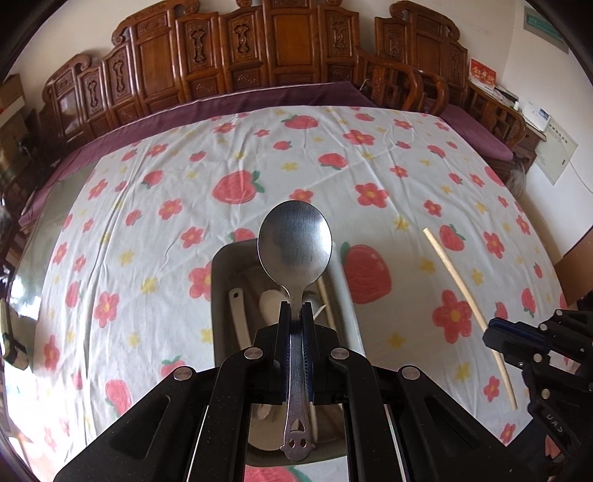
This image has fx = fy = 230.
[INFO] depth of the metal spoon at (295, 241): 132mm.
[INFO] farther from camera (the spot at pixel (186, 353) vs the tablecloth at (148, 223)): The tablecloth at (148, 223).
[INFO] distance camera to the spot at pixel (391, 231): 296mm.
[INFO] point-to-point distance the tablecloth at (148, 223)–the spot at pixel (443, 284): 443mm.
